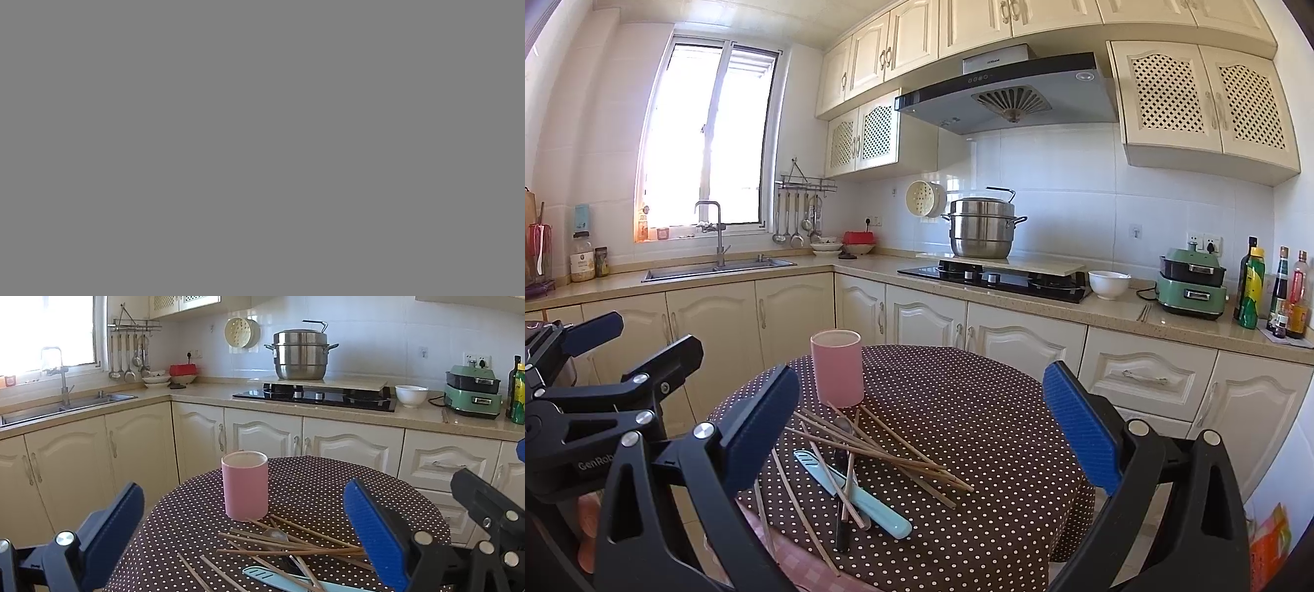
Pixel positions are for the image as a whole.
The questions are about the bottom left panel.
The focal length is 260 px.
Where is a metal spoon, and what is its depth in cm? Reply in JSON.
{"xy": [277, 536], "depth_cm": 36.8}
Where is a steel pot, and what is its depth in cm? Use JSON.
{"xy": [301, 356], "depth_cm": 120.1}
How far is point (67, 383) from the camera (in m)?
1.448
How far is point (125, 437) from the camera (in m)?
1.259
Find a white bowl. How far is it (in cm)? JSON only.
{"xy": [412, 396], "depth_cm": 89.4}
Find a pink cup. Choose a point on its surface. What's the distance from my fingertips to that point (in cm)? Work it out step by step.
Where the fingertips would meet: at (241, 480), depth ≈ 13.1 cm
Pink cup: at (245, 486), depth ≈ 42.9 cm
Ahead = object depth − fingertip depth = 42.9 − 13.1 = 29.8 cm
Right of the fingertips ≈ 0.5 cm
Down from the fingertips ≈ 9.2 cm
Distance = √(ahead² + right² + down²) = √(29.8² + 0.5² + 9.2²) = 31.2 cm
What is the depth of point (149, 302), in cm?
187.7
